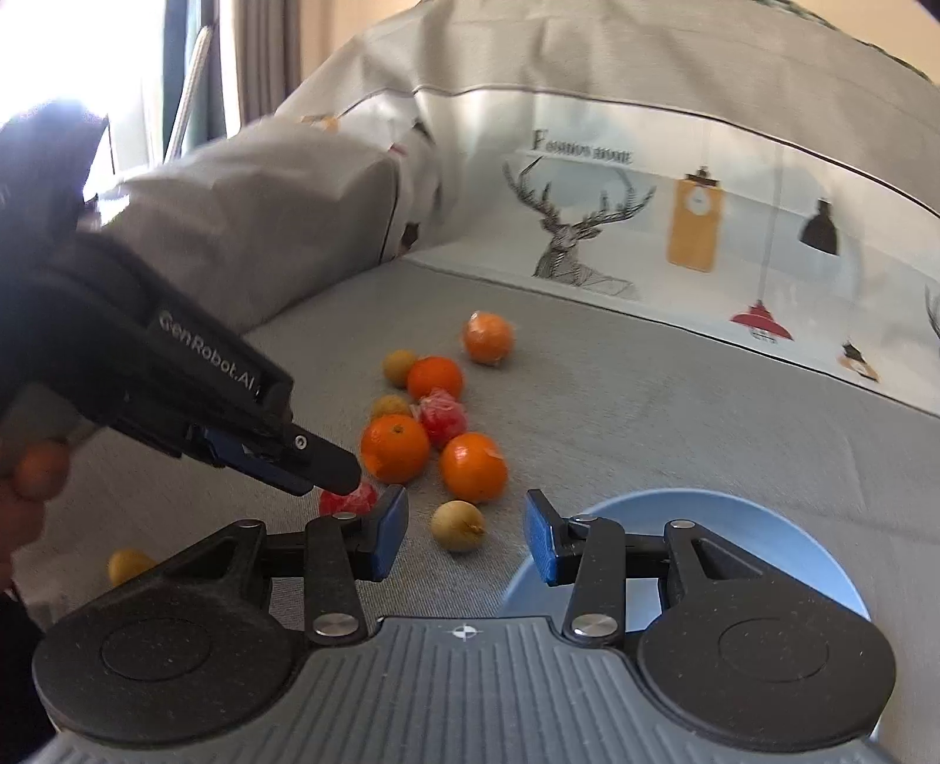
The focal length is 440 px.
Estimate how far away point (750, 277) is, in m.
0.429
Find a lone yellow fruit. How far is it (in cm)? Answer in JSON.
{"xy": [129, 566], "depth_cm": 15.3}
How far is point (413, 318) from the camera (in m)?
0.395
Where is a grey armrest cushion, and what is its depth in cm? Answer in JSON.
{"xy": [252, 218], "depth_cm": 29.9}
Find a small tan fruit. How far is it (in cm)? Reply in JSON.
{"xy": [458, 525], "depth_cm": 20.0}
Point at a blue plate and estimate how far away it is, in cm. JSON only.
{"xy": [764, 529], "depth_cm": 18.8}
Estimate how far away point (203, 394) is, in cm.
10.4
